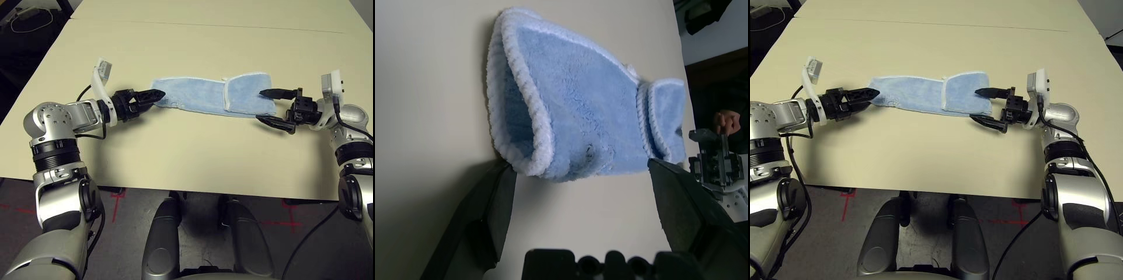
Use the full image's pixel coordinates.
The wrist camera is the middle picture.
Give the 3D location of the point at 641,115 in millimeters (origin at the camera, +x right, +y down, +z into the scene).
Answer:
(87, -30, 253)

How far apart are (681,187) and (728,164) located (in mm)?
334

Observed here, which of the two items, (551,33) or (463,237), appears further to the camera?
(551,33)

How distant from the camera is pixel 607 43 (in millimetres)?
246

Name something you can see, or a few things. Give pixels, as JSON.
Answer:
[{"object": "towel", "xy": [573, 122]}]

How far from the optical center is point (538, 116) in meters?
0.106

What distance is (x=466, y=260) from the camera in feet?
0.244

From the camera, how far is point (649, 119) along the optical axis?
0.253 meters

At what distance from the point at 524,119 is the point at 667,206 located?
0.080 metres

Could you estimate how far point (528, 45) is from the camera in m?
0.127

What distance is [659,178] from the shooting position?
11.0 cm

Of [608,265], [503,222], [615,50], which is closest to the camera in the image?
[608,265]

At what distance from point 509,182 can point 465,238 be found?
39mm

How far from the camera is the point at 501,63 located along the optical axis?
11.8 cm

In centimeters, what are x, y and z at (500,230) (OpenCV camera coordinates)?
(-2.5, 3.6, 9.4)

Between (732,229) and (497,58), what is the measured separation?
120 millimetres

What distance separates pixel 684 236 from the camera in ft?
0.275

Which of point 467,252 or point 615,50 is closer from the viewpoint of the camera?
point 467,252
